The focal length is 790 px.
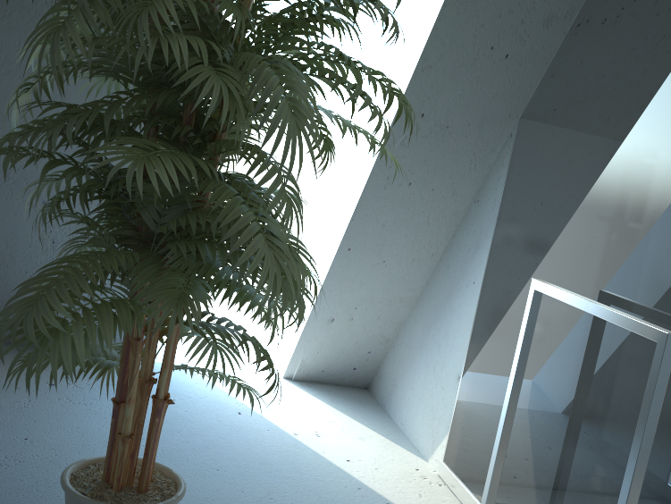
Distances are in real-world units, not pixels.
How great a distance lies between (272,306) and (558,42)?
1586mm

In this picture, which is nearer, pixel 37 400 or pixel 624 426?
pixel 624 426

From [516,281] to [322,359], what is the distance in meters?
1.37

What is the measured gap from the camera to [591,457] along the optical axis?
2.10 meters

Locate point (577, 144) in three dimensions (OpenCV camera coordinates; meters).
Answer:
(0.75, -0.33, 2.43)

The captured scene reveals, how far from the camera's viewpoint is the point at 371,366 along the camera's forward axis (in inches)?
151

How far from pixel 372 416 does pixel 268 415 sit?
1.69ft

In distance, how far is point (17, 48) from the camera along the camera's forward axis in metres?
2.53

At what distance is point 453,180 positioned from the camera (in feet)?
9.97

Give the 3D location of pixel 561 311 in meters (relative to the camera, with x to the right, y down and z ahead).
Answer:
(0.68, 0.18, 2.36)

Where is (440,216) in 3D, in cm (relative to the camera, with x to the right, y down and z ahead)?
(42, -14, 317)

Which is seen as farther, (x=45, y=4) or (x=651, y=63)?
(x=45, y=4)

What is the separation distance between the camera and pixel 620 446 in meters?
1.99

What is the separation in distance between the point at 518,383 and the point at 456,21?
1166 millimetres

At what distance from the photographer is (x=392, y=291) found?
11.4 feet

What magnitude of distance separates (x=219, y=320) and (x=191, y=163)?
0.47 m

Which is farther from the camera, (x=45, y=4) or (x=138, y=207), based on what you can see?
(x=45, y=4)

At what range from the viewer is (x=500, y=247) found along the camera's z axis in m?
2.82

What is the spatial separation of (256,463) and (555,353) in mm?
1105

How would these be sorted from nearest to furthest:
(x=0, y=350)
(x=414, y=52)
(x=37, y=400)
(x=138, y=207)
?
(x=0, y=350) < (x=138, y=207) < (x=414, y=52) < (x=37, y=400)

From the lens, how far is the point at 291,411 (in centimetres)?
339

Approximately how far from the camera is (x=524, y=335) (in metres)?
2.30

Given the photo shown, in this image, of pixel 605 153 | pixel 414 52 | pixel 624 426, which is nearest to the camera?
pixel 624 426
